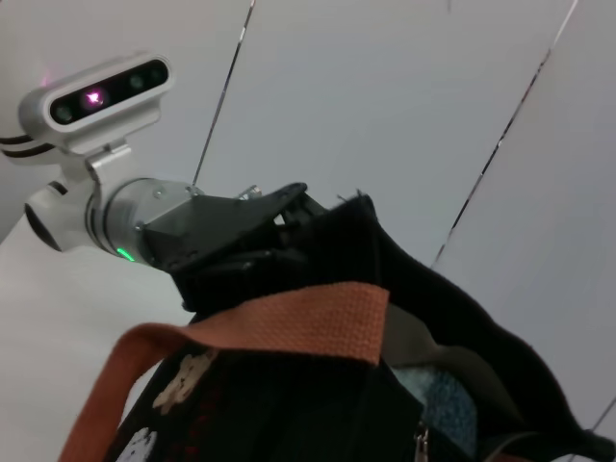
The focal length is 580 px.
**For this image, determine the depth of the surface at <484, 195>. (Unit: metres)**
I'd say 0.864 m.

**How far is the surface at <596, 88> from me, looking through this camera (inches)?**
31.2 in from the camera.

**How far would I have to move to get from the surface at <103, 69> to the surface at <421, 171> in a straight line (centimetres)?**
Somewhere around 58.3 cm.

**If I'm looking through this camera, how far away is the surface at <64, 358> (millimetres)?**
Roughly 554 mm.

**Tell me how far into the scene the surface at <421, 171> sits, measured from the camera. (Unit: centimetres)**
Depth: 85.0 cm.

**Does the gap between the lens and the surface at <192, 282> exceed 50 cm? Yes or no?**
no

